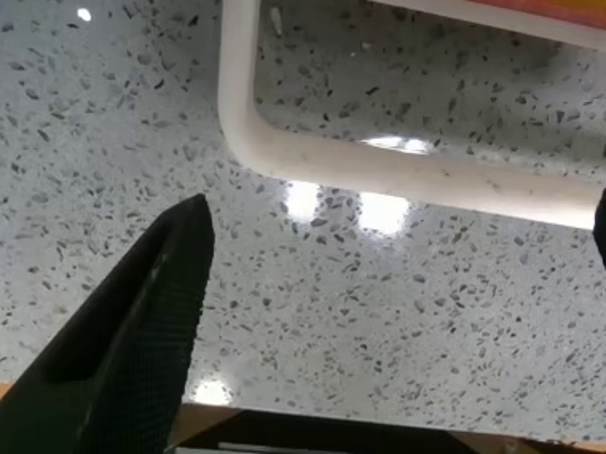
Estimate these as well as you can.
Q1. How far do you reckon the handle at x=484, y=187 is from the spot at pixel x=322, y=313?
1. 0.087 meters
2. 0.146 meters
A1. 1.

Q2. How far do you reckon the spot at pixel x=448, y=351 is from the spot at pixel x=410, y=265?
1. 0.019 meters
2. 0.012 meters
3. 0.030 meters
4. 0.046 meters
A2. 4.

Q3. How far do you reckon the spot at pixel x=211, y=133 is from the spot at pixel x=399, y=303?
1. 0.091 meters
2. 0.863 meters
3. 0.193 meters
4. 0.408 meters
A3. 1.

Q4. How far do you reckon the spot at pixel x=99, y=191 is from the spot at pixel x=305, y=23?
1. 0.798 meters
2. 0.181 meters
3. 0.380 meters
4. 0.086 meters
A4. 4.

Q5. Distance from camera: which is greater, the handle at x=484, y=187 or the spot at pixel x=322, y=313?
1. the handle at x=484, y=187
2. the spot at pixel x=322, y=313
A5. 2.

Q6. Range to the spot at pixel x=211, y=133?
1. 0.106 meters
2. 0.164 meters
A6. 2.

